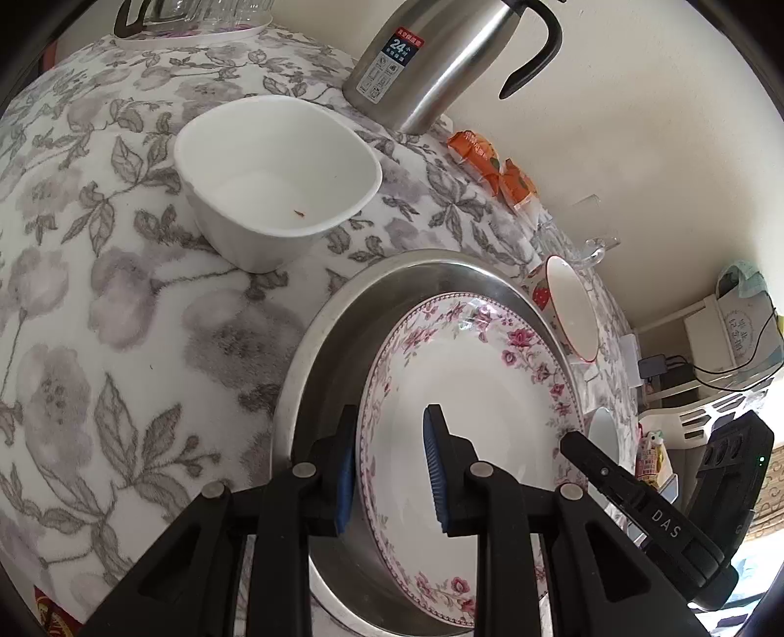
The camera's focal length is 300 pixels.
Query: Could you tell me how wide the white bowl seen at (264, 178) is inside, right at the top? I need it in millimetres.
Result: 106
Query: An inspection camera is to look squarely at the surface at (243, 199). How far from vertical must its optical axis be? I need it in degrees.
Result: 1
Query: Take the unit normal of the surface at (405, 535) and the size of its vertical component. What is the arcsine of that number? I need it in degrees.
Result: 71
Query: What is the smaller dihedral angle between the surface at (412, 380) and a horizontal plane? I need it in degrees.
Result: 15
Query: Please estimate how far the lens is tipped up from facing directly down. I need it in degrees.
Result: 38
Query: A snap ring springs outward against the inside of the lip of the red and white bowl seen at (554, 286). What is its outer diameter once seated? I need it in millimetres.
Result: 108
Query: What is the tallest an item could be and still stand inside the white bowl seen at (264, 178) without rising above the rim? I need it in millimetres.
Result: 60
